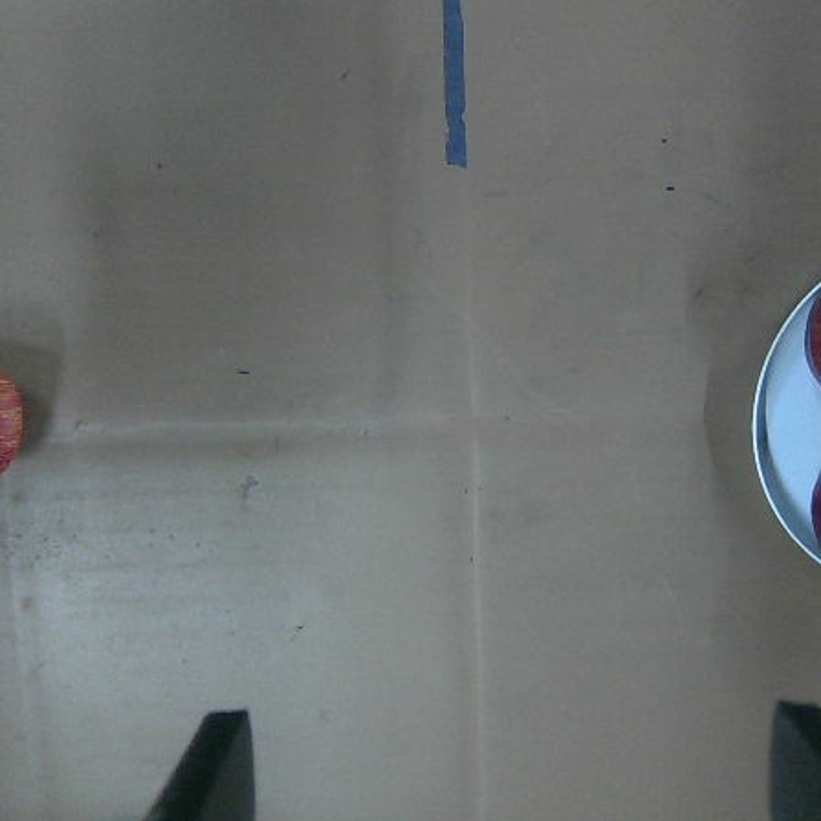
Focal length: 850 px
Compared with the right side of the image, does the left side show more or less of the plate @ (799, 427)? Less.
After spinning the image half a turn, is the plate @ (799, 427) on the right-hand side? No.
